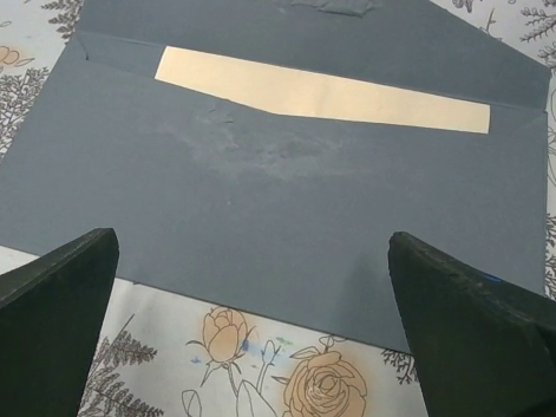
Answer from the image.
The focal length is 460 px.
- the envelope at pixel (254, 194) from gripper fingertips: 3.7 cm
